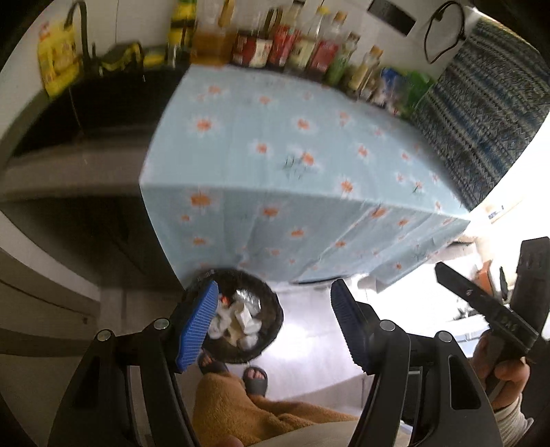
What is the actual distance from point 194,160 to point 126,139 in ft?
0.413

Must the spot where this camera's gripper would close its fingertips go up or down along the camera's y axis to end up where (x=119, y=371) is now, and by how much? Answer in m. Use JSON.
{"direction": "down", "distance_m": 0.021}

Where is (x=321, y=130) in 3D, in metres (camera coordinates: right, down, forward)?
(0.090, -0.194, 0.378)

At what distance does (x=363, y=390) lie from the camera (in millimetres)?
948

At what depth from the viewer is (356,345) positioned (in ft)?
0.245

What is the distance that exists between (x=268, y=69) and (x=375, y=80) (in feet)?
1.217

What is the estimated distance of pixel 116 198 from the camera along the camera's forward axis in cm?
24.7

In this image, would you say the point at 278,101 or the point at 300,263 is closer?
the point at 278,101

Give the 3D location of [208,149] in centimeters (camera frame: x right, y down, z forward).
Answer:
(-9.4, -11.3, 27.3)

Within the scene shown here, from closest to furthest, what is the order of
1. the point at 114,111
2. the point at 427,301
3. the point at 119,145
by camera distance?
the point at 119,145, the point at 114,111, the point at 427,301

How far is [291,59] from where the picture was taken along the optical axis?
0.456 meters

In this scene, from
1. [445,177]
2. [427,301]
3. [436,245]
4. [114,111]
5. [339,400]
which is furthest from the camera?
[427,301]

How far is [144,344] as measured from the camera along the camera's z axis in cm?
6.2

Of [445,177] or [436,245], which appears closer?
[445,177]

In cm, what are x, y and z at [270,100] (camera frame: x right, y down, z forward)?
(-1.2, -26.9, 38.4)

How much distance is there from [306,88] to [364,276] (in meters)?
0.937

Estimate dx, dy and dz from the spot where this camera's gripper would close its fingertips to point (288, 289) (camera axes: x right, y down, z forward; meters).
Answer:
(0.073, 0.290, 1.008)

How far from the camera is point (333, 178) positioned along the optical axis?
31.9 cm

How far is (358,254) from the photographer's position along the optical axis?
0.563 m

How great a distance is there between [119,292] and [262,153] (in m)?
1.003

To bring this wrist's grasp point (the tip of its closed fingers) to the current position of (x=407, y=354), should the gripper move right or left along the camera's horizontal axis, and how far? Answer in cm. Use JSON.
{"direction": "right", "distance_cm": 4.7}

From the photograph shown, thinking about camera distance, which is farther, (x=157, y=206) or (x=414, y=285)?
(x=414, y=285)

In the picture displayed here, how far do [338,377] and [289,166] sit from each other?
119.9 centimetres

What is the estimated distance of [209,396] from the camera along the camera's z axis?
1.186ft

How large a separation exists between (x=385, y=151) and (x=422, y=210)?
0.540ft

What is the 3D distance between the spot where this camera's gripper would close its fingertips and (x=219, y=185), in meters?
0.165

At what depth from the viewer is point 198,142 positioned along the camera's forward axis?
0.274m
